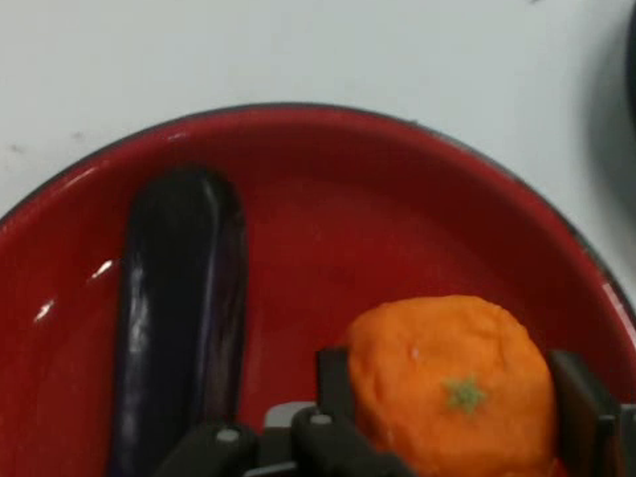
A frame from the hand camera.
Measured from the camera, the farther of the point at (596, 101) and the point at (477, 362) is the point at (596, 101).
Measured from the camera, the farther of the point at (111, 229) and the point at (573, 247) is the point at (111, 229).
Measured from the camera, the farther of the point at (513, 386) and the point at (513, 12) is the point at (513, 12).
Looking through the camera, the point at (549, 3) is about 34 centimeters away.
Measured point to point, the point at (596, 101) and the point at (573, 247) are 9 centimeters apart.
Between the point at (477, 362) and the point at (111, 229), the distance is 17 centimeters.
